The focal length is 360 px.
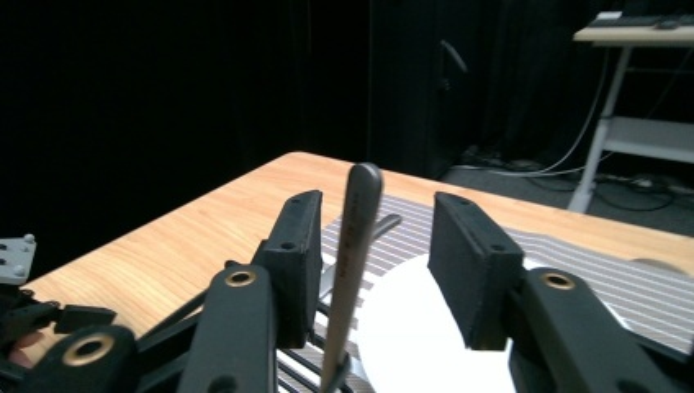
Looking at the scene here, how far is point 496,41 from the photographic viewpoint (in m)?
1.83

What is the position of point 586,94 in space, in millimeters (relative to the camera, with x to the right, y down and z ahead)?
(1120, -476, 1645)

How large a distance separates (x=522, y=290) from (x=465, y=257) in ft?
0.05

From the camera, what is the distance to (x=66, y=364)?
5.0 centimetres

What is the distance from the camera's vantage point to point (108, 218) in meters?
1.11

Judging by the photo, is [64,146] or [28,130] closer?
[28,130]

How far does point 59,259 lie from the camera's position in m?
1.02

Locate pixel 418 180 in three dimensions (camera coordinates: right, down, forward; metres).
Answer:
(0.109, -0.023, 0.539)

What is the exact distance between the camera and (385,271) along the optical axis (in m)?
0.37

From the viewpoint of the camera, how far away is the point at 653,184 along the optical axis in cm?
164.2

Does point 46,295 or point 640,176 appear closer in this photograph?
point 46,295

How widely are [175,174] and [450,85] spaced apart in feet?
3.93

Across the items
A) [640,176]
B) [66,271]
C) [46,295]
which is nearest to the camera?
[46,295]

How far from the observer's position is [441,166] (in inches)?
70.00

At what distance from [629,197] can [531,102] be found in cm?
62.7

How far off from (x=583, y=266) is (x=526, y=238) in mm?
61

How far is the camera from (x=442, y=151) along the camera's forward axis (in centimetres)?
173.7
